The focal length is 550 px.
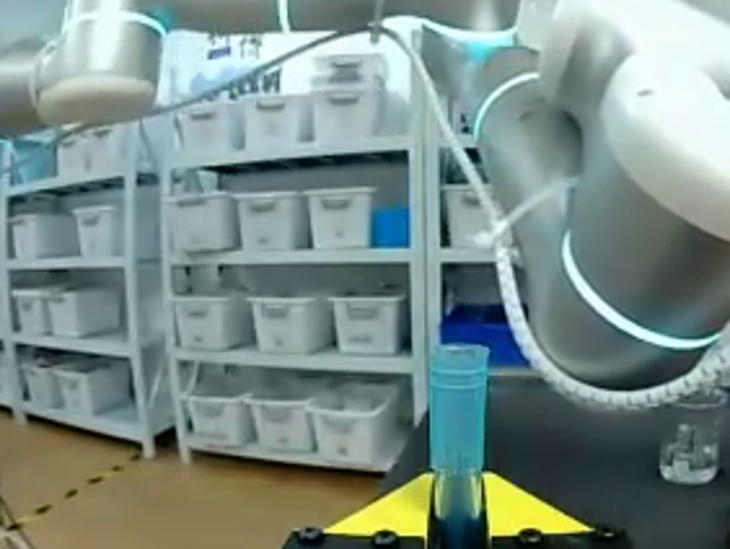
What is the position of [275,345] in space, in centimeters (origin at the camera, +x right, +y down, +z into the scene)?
(-37.0, 28.7, 221.2)

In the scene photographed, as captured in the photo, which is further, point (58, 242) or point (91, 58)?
point (58, 242)

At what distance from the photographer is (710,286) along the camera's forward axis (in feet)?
0.694

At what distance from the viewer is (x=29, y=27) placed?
323.2 centimetres

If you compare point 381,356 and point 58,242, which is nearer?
point 381,356

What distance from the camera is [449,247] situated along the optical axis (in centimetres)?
199.4

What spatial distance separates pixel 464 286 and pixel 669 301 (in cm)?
230.5

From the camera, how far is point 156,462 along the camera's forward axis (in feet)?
7.735

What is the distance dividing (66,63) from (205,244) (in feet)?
5.833

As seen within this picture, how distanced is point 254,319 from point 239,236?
38.8cm

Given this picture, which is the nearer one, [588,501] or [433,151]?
[588,501]

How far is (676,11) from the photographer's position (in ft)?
0.825

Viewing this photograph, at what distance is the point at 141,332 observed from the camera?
2.569m

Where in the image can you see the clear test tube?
(456, 428)

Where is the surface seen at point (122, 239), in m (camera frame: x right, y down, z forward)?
(-1.198, -0.171, 2.503)

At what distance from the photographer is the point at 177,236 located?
7.382 ft

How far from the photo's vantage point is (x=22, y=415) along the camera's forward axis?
2806 millimetres

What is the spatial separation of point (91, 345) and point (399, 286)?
1.610 m
